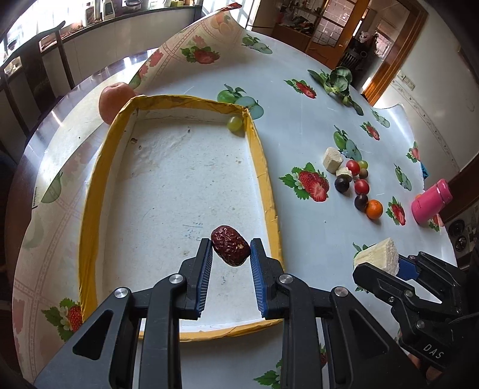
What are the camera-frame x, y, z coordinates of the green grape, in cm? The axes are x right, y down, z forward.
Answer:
0.8, -11.3, 26.8
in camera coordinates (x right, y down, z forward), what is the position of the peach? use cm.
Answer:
-17.5, -14.5, 21.4
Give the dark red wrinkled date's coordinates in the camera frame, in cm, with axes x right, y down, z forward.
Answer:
0.0, 3.4, 11.4
